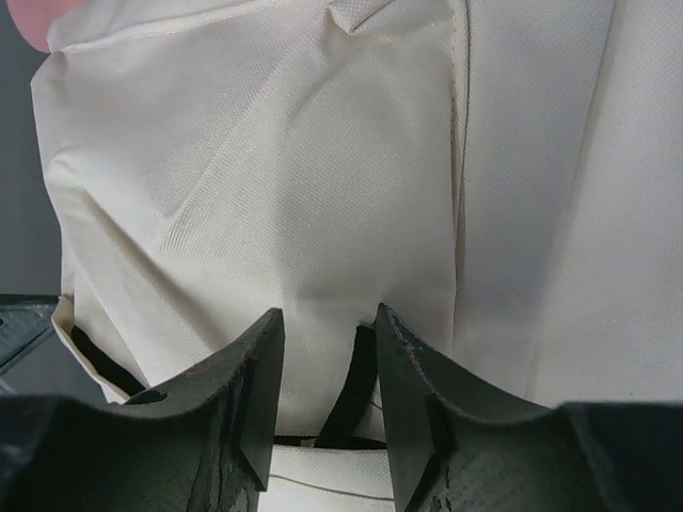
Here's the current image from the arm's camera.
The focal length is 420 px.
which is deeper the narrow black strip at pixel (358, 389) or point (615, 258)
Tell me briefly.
That would be the narrow black strip at pixel (358, 389).

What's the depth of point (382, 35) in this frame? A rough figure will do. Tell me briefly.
Roughly 5 inches.

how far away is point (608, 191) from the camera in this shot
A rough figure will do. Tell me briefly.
About 5 inches from the camera.

